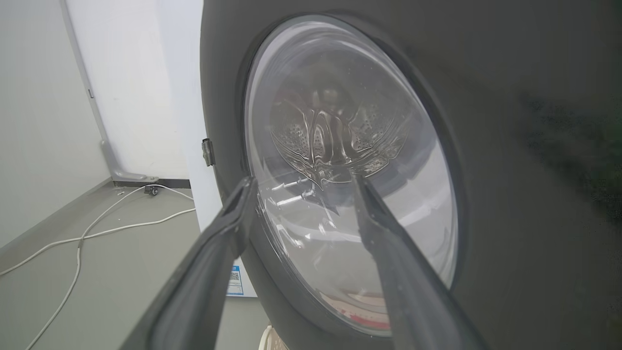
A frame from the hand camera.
Work out how far the spot at 165,192 is from the spot at 108,205. (Unit: mm) No need to be exact.
=> 233
which is nearer, the spot at 209,193 or the spot at 142,144
=> spot at 209,193
I need the actual distance from the spot at 47,297 to the spot at 112,110, not the on-screen one. (Unit: mm) No need to be exact.
=> 729
Give me the depth of the spot at 108,205. (Unit: mm) No need to be exact.
=> 1032
The spot at 47,297 further away than the spot at 160,133? Answer yes or no.
=> No
I want to know how far the spot at 112,110 is from the camera. (Unit: mm) No need to be exact.
=> 1007
